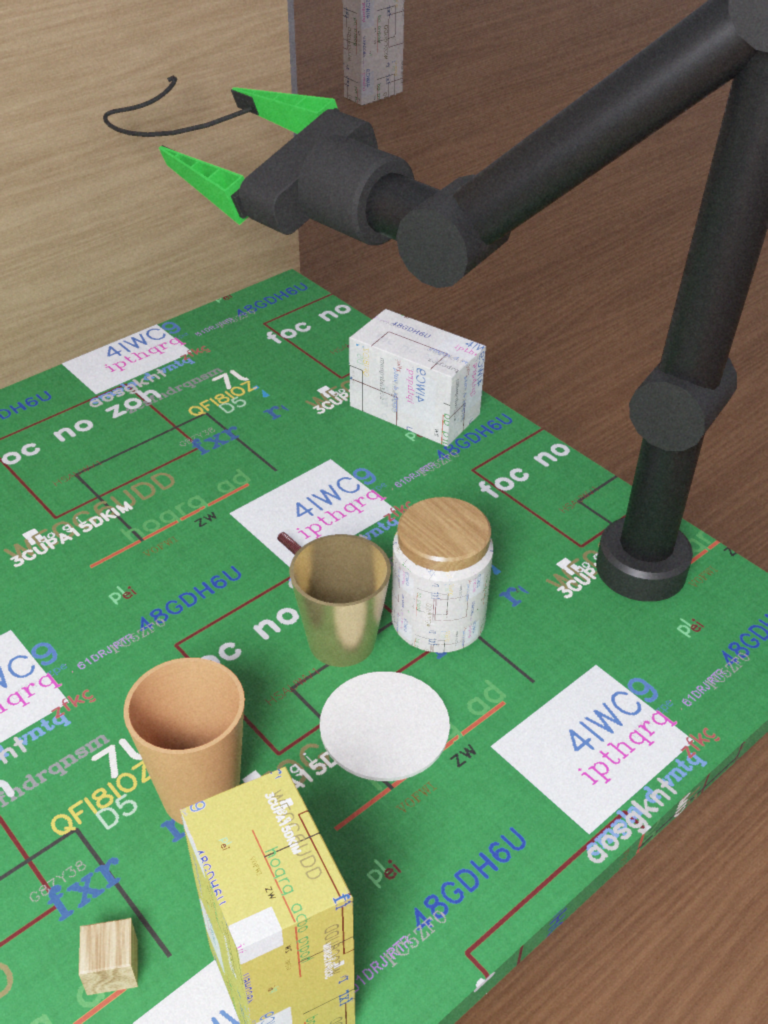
How much is the distance from the coaster seen at [384, 726] to the cup seen at [184, 721]? A rough figure will do.
About 15 cm

How much is the distance from the jar seen at [441, 574] to the box seen at [273, 904]? A rough figure will do.
About 32 cm

How much is the distance from the point at [151, 306] to the point at [265, 984]? A rough figure will do.
About 83 cm

How much is the distance from the point at [373, 629] to the point at [547, 438]? A rough figure will do.
About 34 cm

How much is the distance from the point at [358, 694] to the point at [305, 17]? A rough figure will do.
About 355 cm

